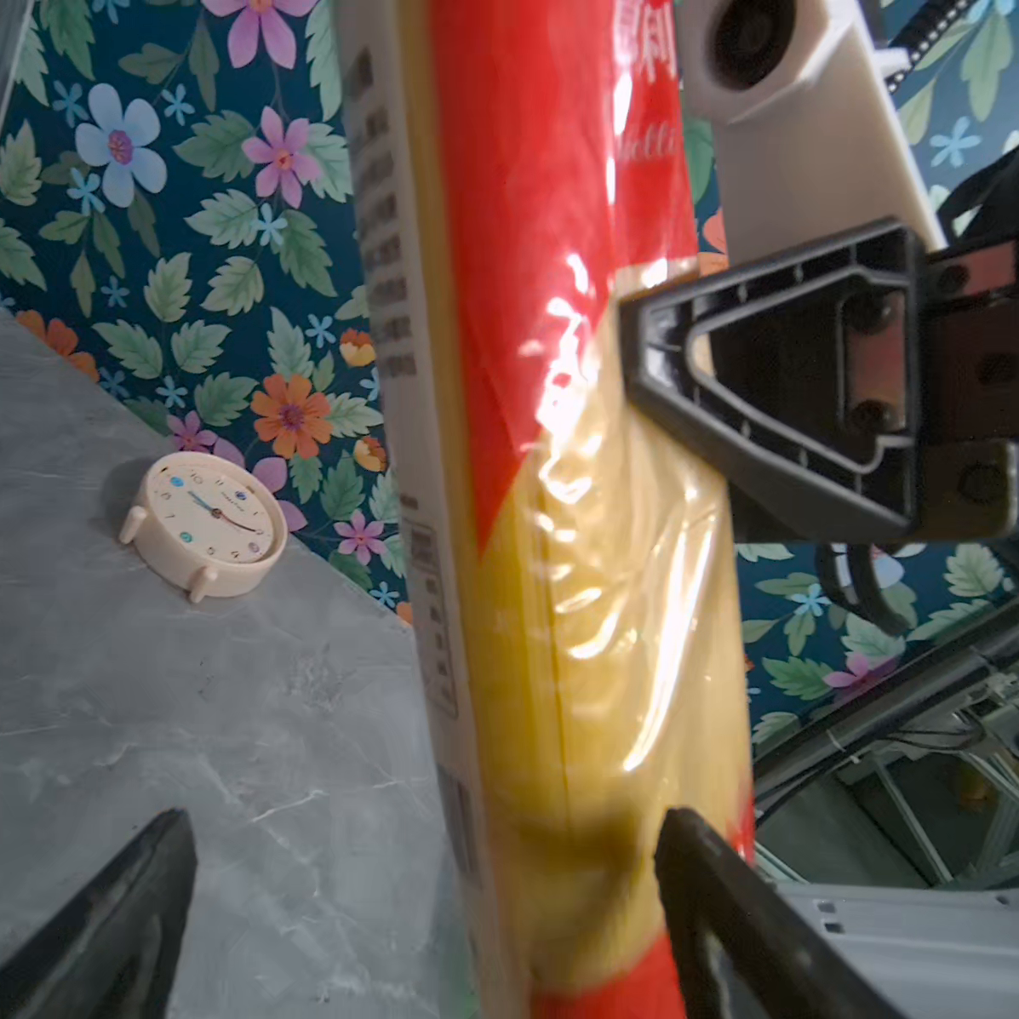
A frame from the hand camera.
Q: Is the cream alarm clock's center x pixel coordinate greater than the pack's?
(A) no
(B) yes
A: (A) no
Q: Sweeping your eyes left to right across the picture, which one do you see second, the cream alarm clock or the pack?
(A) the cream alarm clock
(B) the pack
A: (B) the pack
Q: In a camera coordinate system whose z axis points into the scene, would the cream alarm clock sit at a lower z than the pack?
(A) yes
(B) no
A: (B) no
